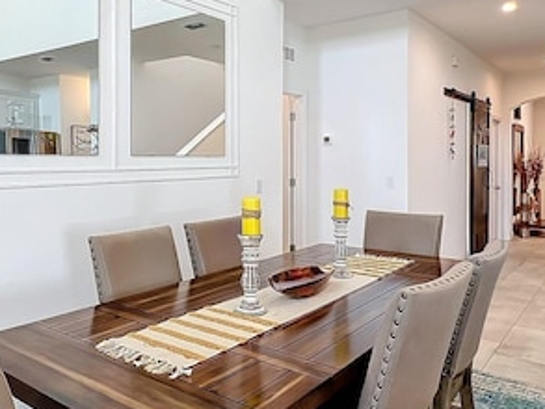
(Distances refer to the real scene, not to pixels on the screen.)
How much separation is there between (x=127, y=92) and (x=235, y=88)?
109cm

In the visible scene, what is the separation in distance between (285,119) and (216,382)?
14.1 ft

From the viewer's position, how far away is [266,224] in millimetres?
4294

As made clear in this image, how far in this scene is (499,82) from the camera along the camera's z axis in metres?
8.42

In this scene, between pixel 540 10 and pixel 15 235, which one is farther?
pixel 540 10

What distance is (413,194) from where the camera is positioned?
17.5 feet

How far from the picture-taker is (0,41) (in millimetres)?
2411

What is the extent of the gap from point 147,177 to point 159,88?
0.63m

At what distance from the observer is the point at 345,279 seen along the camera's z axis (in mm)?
2514

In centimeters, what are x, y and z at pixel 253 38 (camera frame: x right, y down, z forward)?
(-17, -141, 408)

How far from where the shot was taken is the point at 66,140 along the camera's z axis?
2.74 metres

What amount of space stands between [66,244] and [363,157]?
3.50m

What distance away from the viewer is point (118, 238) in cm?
229

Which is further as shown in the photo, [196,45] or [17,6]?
[196,45]

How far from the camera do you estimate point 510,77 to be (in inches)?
344

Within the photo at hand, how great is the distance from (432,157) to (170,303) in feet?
14.5

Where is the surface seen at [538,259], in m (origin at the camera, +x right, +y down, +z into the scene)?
(3.50, 0.68, 7.10)

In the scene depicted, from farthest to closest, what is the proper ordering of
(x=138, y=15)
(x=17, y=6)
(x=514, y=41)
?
(x=514, y=41), (x=138, y=15), (x=17, y=6)

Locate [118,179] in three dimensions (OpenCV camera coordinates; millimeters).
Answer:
(-981, -167, 3045)

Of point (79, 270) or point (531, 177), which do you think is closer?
point (79, 270)

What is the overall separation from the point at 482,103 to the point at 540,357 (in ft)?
15.1

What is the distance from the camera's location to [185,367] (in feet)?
4.88

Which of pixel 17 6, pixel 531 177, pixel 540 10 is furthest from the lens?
pixel 531 177
